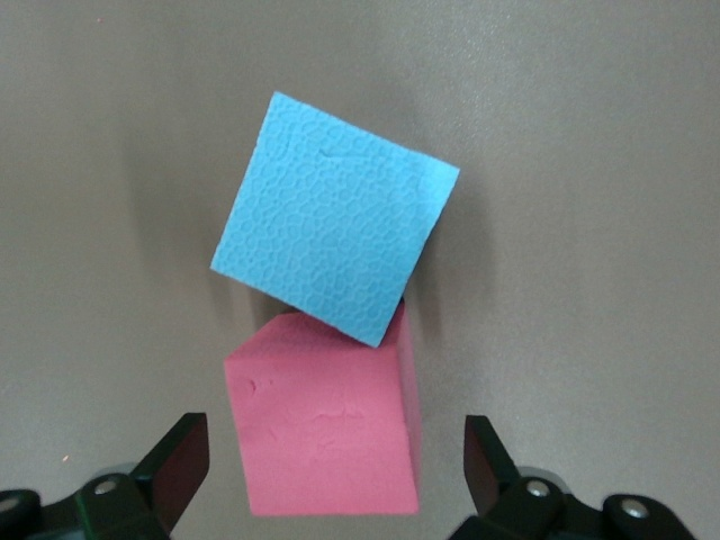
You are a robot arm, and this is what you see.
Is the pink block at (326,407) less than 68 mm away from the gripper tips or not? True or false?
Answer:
true
